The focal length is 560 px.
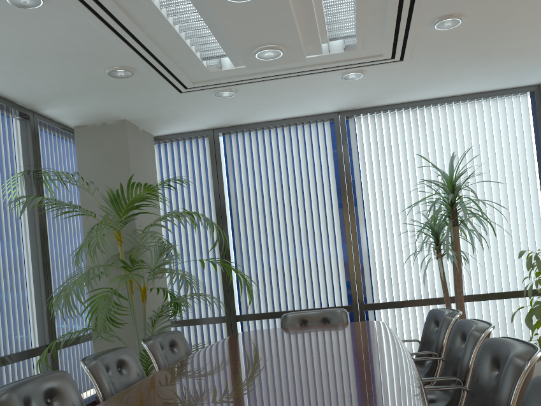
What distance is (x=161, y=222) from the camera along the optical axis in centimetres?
702

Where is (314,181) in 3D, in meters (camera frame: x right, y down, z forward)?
(0.52, -0.25, 6.71)

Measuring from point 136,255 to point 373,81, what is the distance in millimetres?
2952

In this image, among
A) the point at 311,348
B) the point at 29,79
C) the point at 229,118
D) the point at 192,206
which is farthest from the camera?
the point at 192,206

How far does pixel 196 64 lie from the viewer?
480 cm

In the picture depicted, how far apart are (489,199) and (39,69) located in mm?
4785

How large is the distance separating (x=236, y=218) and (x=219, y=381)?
4134 millimetres

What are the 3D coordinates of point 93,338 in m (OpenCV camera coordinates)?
(-1.90, 1.46, 5.99)

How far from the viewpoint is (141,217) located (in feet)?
20.4

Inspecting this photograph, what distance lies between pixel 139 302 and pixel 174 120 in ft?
6.71

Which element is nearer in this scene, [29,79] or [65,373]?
[65,373]

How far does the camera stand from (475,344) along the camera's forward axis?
116 inches

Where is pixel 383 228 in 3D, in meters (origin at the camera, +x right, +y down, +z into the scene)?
(1.32, 0.30, 6.55)

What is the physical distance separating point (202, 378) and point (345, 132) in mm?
4291

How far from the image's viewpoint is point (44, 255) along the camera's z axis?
5423 millimetres

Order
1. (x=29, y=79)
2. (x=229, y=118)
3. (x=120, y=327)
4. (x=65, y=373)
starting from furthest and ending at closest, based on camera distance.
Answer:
(x=229, y=118) > (x=120, y=327) > (x=29, y=79) > (x=65, y=373)

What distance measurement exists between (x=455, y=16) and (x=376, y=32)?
0.59 m

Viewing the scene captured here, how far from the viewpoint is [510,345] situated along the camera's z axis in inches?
94.9

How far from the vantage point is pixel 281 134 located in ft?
22.5

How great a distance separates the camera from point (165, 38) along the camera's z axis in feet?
14.0

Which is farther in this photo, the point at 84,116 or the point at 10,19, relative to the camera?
the point at 84,116

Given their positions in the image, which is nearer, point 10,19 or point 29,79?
point 10,19

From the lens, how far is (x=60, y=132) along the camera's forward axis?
245 inches
